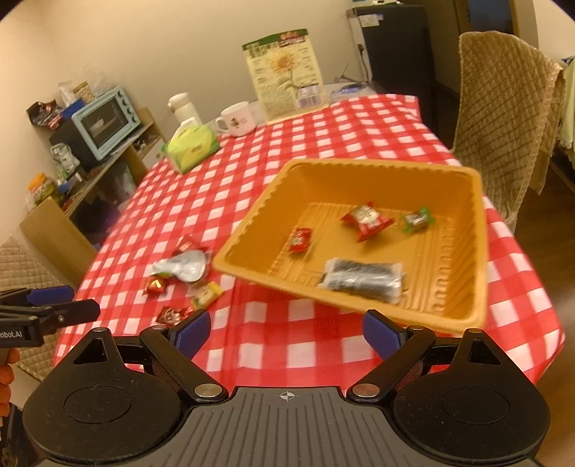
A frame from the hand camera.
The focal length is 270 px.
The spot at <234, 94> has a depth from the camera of 127 cm.
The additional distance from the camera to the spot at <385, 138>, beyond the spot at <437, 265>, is 21 cm.
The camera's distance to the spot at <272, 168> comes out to 52 cm.
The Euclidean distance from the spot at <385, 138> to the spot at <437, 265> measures 32 cm.
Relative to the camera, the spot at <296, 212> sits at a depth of 39 cm.
